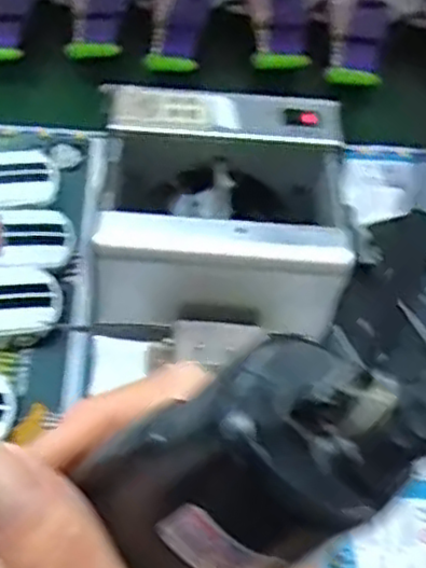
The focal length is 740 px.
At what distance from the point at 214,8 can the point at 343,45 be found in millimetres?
121

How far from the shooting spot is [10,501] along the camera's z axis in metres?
0.145

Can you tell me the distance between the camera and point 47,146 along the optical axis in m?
0.595

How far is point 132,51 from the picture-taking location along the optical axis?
65.9cm

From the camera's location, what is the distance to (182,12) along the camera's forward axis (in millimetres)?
692

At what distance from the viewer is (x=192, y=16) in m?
0.693

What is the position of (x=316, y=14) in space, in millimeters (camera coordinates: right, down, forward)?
(91, -239, 720)

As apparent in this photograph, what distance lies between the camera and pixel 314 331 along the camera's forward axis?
1.277 ft

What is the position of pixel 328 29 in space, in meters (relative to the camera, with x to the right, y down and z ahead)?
(0.099, -0.220, 0.701)

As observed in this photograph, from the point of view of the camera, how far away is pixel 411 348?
1.521 feet

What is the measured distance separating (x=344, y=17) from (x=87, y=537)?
0.633 metres

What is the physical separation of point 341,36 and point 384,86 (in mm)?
62

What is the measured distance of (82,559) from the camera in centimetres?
14.3

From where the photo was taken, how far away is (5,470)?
14.7 cm

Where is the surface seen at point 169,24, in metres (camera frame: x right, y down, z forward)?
(-0.040, -0.224, 0.683)
